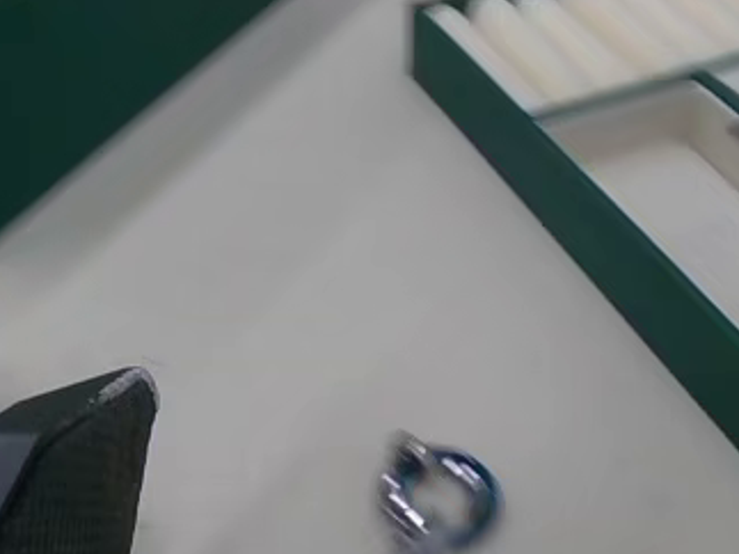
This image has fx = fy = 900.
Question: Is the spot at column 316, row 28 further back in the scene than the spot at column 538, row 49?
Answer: Yes

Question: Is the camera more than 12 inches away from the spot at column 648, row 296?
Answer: No

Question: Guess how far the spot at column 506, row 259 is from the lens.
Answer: Somewhere near 8.8 inches.

